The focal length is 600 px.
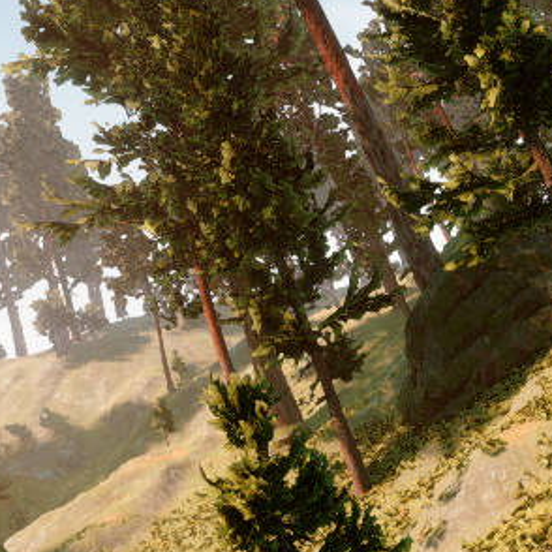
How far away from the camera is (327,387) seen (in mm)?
26460

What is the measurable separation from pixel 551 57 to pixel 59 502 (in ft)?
189

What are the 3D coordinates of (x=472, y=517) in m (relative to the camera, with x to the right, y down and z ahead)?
(4.84, 5.76, 15.88)

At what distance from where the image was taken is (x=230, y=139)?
24.8m

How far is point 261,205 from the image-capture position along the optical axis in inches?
1006

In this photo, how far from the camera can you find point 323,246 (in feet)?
82.0

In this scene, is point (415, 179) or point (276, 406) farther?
point (276, 406)

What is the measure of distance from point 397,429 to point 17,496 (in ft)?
141

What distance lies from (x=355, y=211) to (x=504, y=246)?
74.7 feet

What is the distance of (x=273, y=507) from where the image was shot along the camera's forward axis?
10.9m

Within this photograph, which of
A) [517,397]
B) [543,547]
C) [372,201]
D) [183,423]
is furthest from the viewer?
[183,423]

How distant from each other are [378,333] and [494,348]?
23.5m

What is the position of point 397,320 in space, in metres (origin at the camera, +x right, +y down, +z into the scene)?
(9.80, 3.19, 49.56)

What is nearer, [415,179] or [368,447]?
[415,179]

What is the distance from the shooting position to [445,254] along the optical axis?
3927 cm

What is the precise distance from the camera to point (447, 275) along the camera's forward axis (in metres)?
26.2

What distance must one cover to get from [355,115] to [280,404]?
61.6 ft

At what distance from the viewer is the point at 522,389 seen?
880 inches

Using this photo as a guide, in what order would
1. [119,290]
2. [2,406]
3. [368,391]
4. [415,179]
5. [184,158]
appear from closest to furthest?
1. [415,179]
2. [184,158]
3. [368,391]
4. [119,290]
5. [2,406]

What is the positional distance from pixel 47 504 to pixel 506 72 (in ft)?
188

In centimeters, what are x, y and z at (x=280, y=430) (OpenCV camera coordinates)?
(32, 909, 3869)

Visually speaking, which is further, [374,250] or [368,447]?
[374,250]

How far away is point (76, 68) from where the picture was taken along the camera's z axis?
138ft
